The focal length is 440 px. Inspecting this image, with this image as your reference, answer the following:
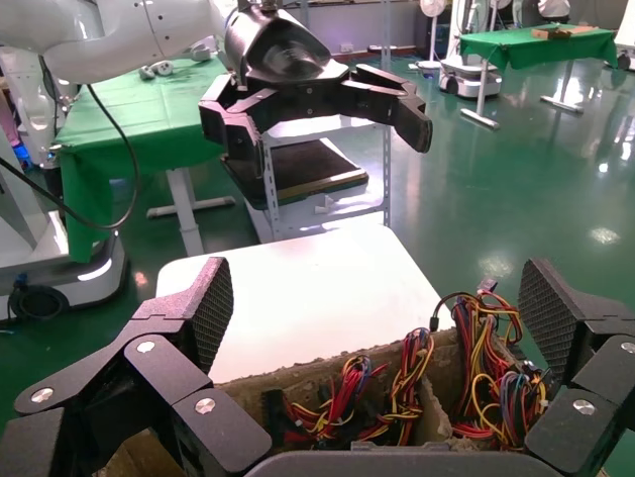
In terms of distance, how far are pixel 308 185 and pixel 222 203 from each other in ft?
3.109

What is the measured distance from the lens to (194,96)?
1.617 metres

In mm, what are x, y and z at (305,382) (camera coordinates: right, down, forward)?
(-11, 140, 428)

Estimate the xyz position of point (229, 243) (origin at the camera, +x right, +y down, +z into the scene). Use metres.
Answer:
(-0.456, 0.024, 2.349)

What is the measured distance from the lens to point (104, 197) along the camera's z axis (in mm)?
1515

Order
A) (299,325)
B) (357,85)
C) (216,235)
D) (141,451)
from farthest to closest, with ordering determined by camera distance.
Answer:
1. (216,235)
2. (299,325)
3. (141,451)
4. (357,85)

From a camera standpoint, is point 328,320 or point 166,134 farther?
point 166,134

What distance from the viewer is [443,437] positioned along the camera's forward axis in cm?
38.0

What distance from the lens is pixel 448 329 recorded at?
459mm

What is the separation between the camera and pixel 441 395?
0.474 metres

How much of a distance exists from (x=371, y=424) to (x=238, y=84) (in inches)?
12.77

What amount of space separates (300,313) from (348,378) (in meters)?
0.506

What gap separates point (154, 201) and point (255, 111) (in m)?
2.660

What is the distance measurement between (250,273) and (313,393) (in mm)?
625

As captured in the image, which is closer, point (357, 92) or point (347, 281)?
point (357, 92)

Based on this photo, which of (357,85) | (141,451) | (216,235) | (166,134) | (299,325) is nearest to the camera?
(357,85)

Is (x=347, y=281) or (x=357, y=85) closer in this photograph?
(x=357, y=85)

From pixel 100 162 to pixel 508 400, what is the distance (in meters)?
1.318

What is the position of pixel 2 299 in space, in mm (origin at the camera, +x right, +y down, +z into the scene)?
(-1244, 242, 1812)

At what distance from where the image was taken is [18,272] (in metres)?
1.772

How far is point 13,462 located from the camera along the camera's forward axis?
0.075 m

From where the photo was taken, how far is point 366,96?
0.311m

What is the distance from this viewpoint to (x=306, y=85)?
307 millimetres
